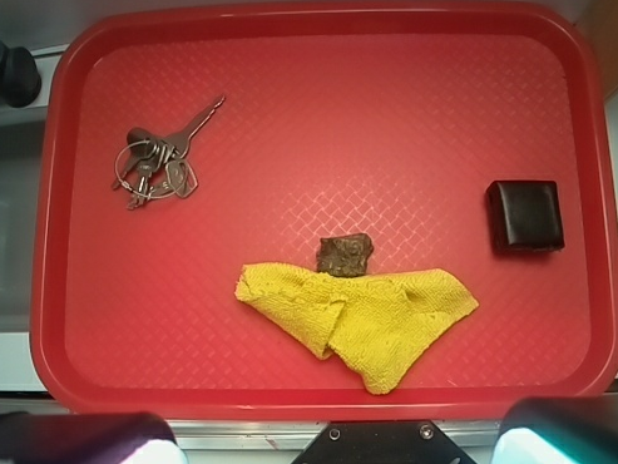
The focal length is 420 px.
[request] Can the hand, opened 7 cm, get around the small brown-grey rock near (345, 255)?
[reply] Yes.
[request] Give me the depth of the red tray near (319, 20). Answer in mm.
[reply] Around 313 mm.
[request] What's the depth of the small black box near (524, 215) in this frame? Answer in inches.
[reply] Around 11.2 in.
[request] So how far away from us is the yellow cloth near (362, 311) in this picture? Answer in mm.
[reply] Around 286 mm.
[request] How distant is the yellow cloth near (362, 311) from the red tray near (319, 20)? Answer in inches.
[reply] Around 9.0 in.
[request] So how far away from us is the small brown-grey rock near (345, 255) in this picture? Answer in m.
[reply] Around 0.293 m.
